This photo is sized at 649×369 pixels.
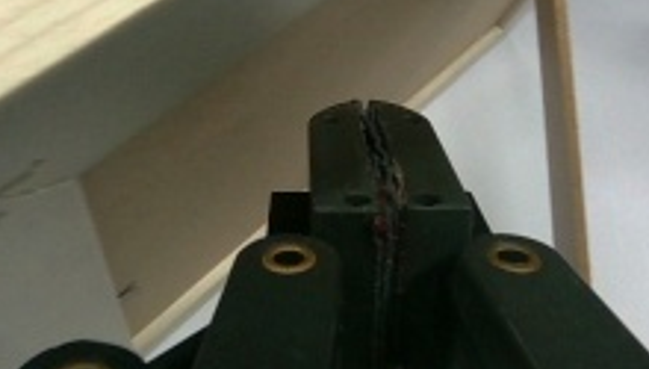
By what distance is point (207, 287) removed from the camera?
0.756 ft

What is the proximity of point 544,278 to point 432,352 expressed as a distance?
0.02 meters

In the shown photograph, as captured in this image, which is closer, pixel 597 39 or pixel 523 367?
pixel 523 367

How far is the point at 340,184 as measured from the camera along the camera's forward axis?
0.280 feet

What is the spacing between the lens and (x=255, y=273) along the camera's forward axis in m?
0.07

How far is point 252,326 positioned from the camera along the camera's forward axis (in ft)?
0.21

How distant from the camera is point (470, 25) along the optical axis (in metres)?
0.26

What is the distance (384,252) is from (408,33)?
0.12 meters

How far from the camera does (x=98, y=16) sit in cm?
7.3

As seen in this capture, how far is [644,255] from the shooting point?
24.9 cm

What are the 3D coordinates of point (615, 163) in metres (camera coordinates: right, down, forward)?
(0.122, -0.009, 0.274)

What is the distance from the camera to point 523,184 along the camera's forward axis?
0.882 feet

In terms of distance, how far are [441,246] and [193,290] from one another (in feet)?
0.53

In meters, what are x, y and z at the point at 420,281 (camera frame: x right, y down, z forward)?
(0.012, 0.012, 0.082)

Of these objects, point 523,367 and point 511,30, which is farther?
point 511,30

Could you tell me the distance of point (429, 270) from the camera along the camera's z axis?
8.1cm

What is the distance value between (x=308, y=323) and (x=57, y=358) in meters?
0.02

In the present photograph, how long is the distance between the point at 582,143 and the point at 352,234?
22.9 centimetres

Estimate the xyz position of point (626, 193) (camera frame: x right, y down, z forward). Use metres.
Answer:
(0.123, 0.003, 0.266)

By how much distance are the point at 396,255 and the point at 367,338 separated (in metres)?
0.01
